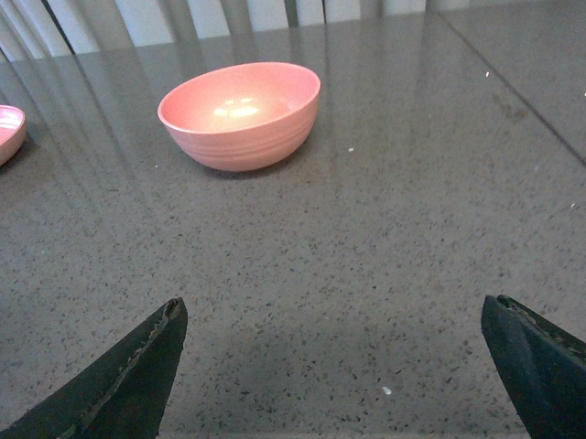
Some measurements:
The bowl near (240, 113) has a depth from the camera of 36.3 cm.
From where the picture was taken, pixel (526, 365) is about 8.2 cm away.
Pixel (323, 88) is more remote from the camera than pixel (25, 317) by 19.5 cm.
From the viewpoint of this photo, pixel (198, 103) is 34.2 cm away.
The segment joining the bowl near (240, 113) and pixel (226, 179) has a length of 9.2 cm.
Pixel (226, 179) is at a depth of 30.6 cm.
